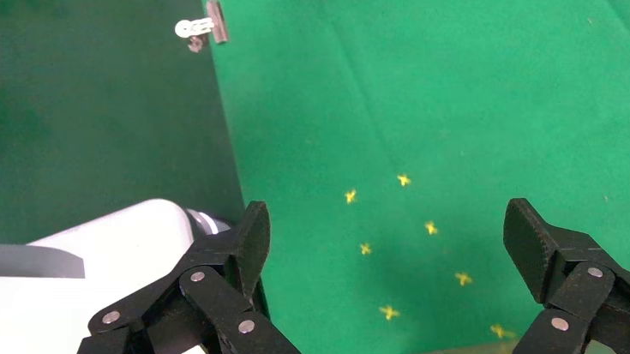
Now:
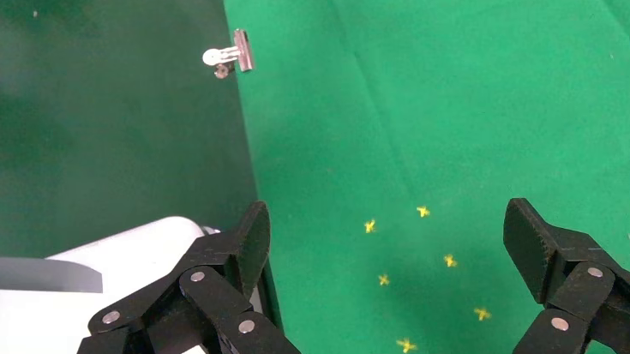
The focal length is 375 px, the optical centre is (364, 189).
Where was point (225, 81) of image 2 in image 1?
[199, 55]
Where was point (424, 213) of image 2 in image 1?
[405, 181]
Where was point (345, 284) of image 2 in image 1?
[326, 254]
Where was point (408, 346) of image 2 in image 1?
[391, 313]
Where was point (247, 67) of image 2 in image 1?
[222, 39]
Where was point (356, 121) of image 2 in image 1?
[334, 91]
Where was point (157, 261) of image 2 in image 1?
[140, 243]
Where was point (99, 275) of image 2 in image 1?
[80, 261]
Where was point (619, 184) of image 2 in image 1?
[596, 148]
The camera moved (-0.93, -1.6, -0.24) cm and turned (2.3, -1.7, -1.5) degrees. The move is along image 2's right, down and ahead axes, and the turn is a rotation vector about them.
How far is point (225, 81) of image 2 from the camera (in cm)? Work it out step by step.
Match in image 1: (199, 55)
Lens distortion: small
With the camera's turn undone = (199, 55) rotated by (-2.3, 1.7, 1.5) degrees = (217, 69)
Disparity in y = 69 − 81 = -12 px
Pixels from centre = 69 − 189 = -120 px
Depth = (focal length × move down − pixels from centre × move ahead) ÷ disparity = (375 × (-1.6) − (-120) × (-0.24)) ÷ (-12) = (-600 − 28.8) ÷ (-12) = -628.8 ÷ (-12) = 52.4 cm
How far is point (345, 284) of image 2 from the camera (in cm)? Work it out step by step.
Match in image 1: (326, 254)
Lens distortion: small
With the camera's turn undone = (326, 254) rotated by (-2.3, 1.7, 1.5) degrees = (335, 269)
Disparity in y = 269 − 284 = -15 px
Pixels from centre = 269 − 189 = 80 px
Depth = (focal length × move down − pixels from centre × move ahead) ÷ disparity = (375 × (-1.6) − 80 × (-0.24)) ÷ (-15) = (-600 − (-19.2)) ÷ (-15) = -580.8 ÷ (-15) = 38.7 cm
